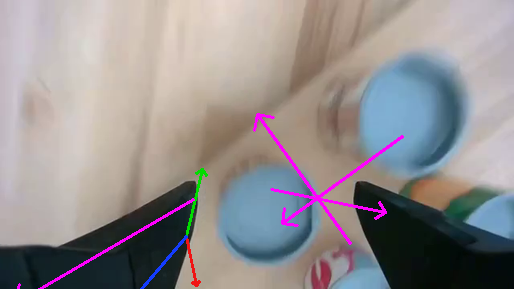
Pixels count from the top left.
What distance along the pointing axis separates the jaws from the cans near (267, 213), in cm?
~4.4 centimetres

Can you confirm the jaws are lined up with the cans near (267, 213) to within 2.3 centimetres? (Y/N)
N

